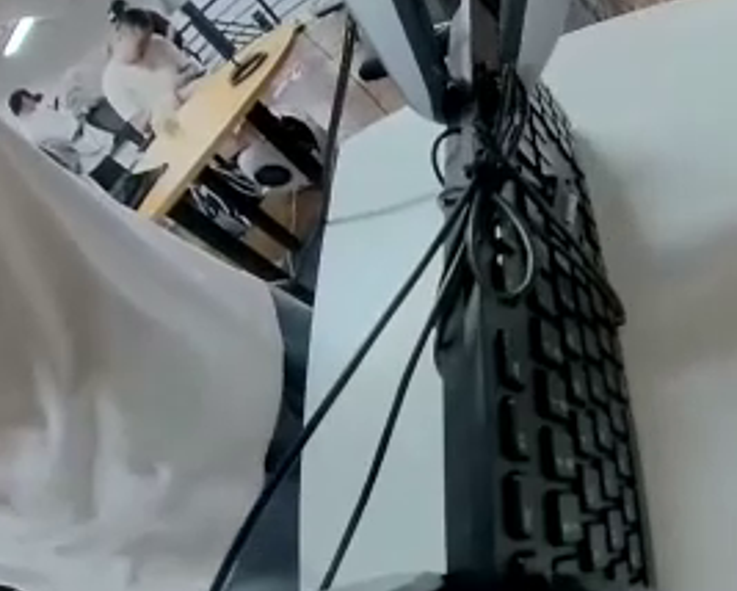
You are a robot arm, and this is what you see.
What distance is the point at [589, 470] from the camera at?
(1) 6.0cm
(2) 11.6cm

2

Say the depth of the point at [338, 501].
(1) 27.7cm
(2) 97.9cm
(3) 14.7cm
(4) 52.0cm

1

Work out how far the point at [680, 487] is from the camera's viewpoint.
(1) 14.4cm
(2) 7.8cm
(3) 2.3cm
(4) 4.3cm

1

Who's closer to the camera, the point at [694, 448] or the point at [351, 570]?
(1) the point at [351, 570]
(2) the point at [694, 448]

2

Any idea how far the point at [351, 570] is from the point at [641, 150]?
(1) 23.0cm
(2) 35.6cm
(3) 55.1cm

2

